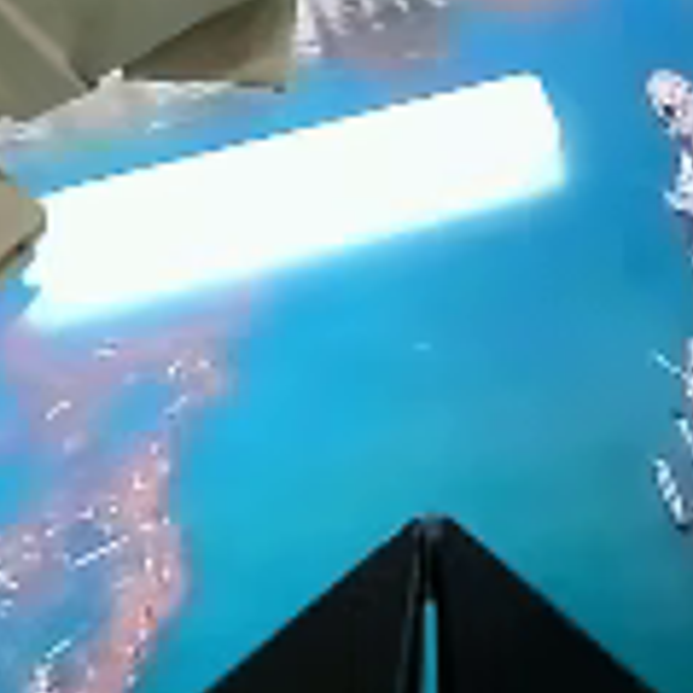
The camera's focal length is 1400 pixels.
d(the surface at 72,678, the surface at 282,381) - 0.128 meters
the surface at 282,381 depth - 0.516 meters
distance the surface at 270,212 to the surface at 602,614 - 0.196 meters
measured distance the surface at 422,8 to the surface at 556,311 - 0.139 meters
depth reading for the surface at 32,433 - 0.493 meters
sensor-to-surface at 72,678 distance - 0.471 meters
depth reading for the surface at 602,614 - 0.515 meters
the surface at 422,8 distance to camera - 0.575 meters
